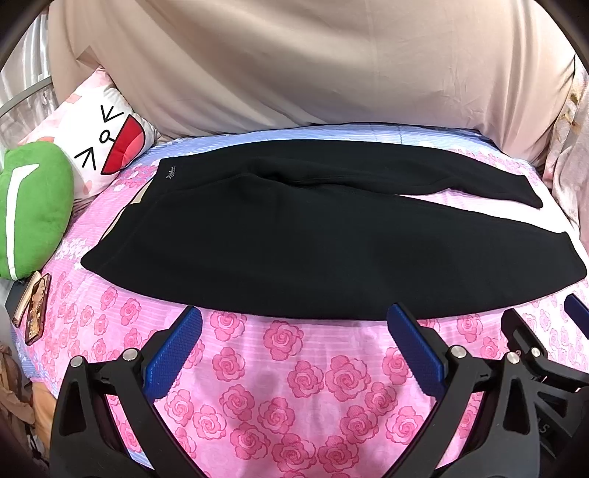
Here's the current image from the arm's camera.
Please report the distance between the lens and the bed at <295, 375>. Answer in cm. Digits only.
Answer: 16.8
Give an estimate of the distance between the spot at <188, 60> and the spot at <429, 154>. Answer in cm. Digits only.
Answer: 57.5
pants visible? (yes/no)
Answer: yes
